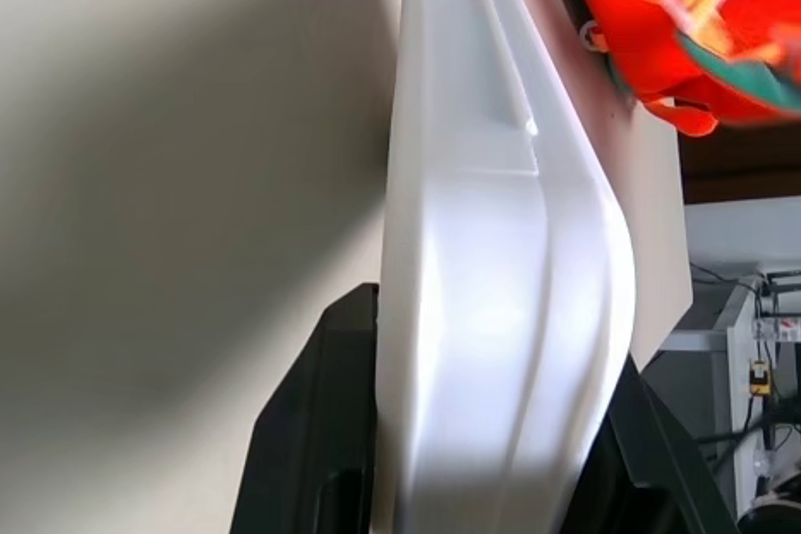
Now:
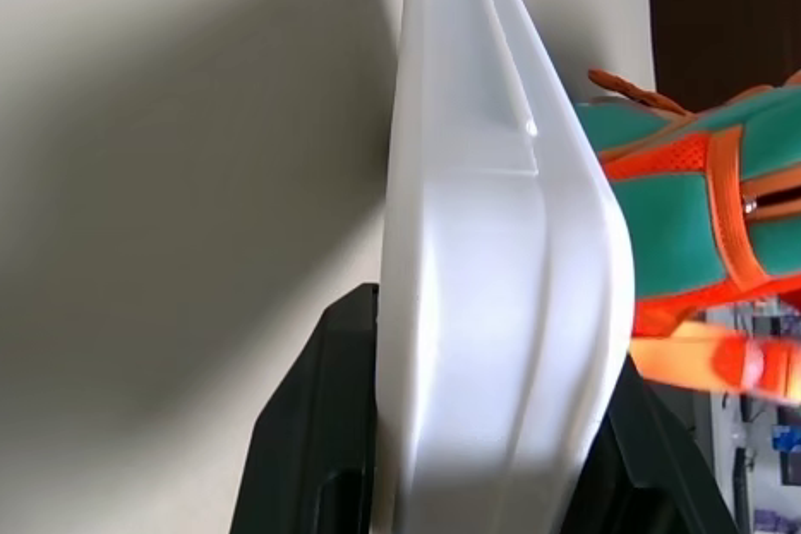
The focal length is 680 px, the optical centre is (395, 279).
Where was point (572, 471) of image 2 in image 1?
on the gripper
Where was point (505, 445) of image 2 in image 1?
moved
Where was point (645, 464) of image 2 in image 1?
on the gripper
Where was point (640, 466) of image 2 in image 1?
on the gripper
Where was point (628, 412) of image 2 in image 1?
on the gripper
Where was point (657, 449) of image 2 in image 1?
on the gripper
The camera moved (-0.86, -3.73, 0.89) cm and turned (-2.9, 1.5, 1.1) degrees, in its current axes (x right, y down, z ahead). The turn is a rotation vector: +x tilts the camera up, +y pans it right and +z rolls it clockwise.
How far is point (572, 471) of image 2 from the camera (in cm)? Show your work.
Match in image 1: it moves with the camera, so can't triangulate
Estimated depth ≈ 8.8 cm
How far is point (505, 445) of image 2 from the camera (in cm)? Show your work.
Match in image 1: it moved, so can't triangulate
Estimated depth ≈ 8.4 cm
